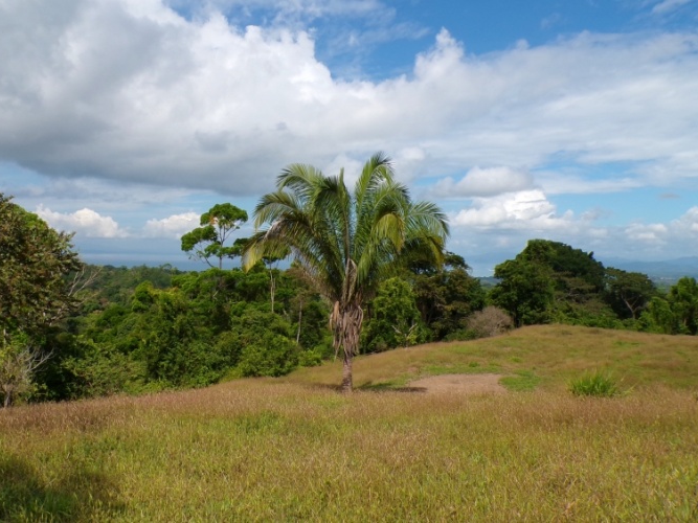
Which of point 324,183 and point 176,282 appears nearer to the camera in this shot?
point 324,183

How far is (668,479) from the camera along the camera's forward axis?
4.28 meters

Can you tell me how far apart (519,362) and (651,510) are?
21188 millimetres

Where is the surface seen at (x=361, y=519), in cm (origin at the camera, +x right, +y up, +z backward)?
(9, -189, -377)

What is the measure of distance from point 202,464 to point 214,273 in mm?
32389

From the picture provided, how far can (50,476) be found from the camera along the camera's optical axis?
4769 mm

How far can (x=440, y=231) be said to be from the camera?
13377 mm

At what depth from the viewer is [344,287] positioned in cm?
1345

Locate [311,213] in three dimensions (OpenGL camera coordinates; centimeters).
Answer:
(-99, 124, -1345)

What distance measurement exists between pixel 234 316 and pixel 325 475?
90.6ft

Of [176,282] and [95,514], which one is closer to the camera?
[95,514]

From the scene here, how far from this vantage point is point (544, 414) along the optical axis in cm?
716

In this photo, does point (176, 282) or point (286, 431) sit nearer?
point (286, 431)

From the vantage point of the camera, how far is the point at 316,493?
4.29 m

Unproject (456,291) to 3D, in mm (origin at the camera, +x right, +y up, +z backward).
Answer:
(9438, -2614, -45163)

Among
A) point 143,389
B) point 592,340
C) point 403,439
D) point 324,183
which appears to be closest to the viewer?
point 403,439

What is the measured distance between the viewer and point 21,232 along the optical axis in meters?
10.5

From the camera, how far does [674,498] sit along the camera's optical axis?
3.85 m

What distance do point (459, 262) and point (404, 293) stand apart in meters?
12.2

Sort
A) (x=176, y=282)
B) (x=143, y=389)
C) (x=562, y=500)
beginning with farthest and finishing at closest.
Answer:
(x=176, y=282)
(x=143, y=389)
(x=562, y=500)

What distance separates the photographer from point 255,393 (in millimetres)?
10884

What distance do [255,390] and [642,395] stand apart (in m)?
7.94

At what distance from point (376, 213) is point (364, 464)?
906cm
